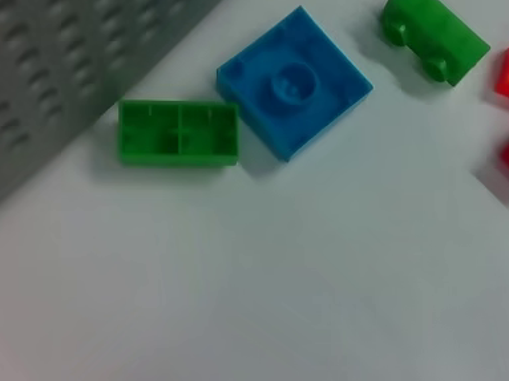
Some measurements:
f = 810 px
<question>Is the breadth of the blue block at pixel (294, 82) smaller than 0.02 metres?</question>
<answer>No</answer>
